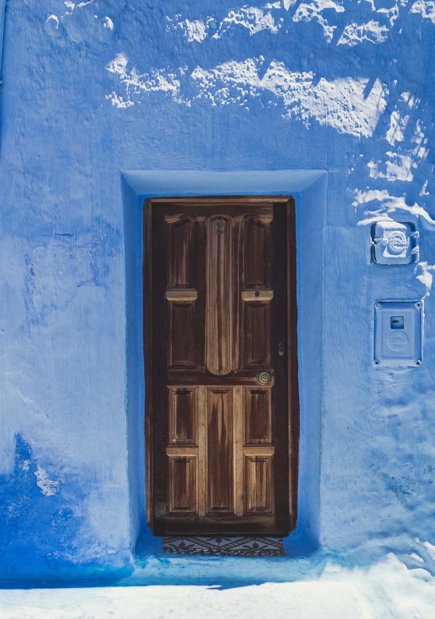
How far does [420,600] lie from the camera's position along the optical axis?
7.54 ft

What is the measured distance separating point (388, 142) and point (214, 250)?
1134 millimetres

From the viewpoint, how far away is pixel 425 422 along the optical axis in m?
2.47

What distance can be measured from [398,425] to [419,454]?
20cm

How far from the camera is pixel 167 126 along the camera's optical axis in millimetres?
2404

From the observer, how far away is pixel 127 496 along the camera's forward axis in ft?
8.01

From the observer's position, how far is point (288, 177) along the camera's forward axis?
2516mm

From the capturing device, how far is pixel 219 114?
241cm

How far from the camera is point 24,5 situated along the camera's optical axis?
2385mm

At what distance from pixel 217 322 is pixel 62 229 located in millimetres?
1034

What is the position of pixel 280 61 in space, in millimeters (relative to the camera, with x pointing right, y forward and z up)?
(338, 2395, 1329)

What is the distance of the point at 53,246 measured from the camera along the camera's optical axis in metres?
2.43

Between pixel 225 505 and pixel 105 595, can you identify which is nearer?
pixel 105 595

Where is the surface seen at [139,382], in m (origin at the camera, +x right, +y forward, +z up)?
(-0.47, 2.69, -0.44)

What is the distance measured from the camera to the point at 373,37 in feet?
7.86

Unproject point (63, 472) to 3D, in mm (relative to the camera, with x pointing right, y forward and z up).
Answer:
(-840, 2443, -889)

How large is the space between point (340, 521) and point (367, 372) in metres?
0.83

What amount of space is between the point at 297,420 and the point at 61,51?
2.46 m

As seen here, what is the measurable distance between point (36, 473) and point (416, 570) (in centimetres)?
211

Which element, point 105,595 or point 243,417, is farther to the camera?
point 243,417
